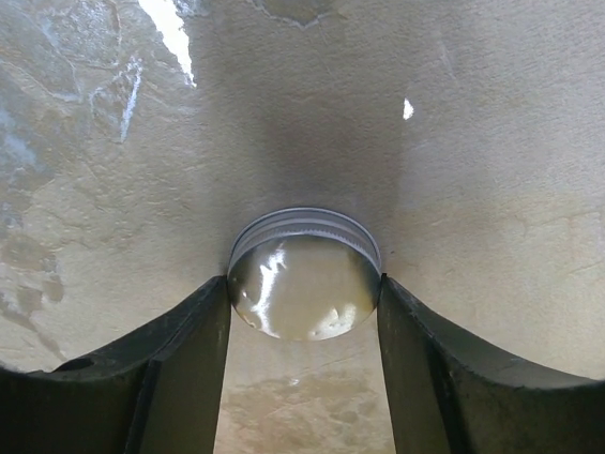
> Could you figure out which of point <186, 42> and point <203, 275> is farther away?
point <203, 275>
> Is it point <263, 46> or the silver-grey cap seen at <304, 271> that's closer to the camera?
point <263, 46>
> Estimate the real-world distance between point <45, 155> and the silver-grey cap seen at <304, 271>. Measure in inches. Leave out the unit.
3.3
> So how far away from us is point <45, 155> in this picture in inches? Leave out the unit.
4.9
